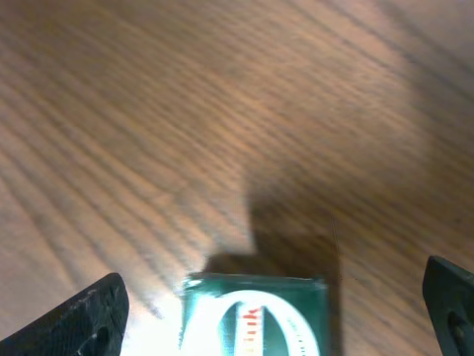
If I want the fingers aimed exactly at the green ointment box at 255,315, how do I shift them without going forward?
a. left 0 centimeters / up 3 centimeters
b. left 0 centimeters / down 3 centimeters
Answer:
b.
